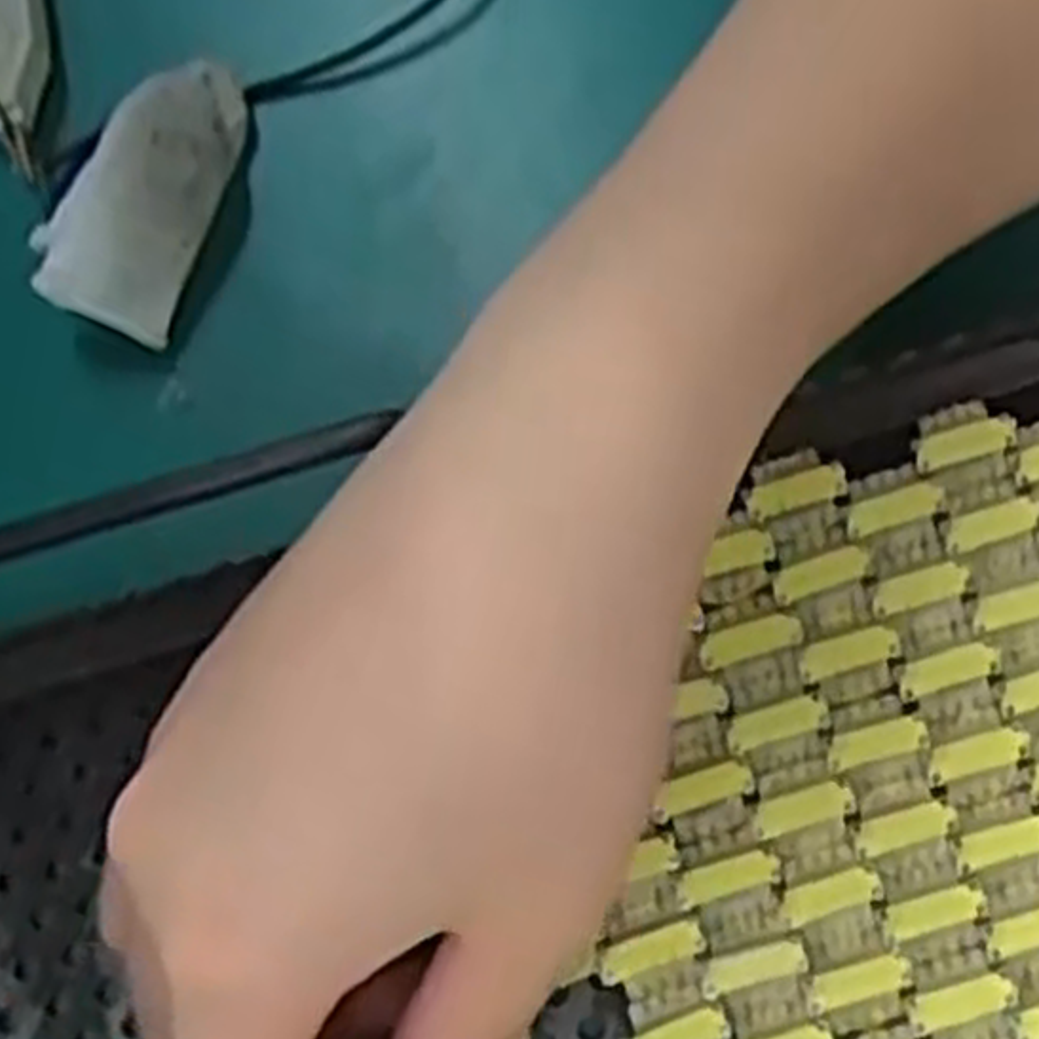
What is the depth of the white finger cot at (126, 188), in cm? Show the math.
Endpoints: (207, 60), (98, 328)
Physical span ≈ 6.1 cm
Span in the image = sqrt((207 - 98)^2 + (328 - 60)^2) = 289 px
Focal length ≈ 1520 px
Depth = focal length * physical span / span in the image = 1520 * 6.1 / 289 = 32.1 cm
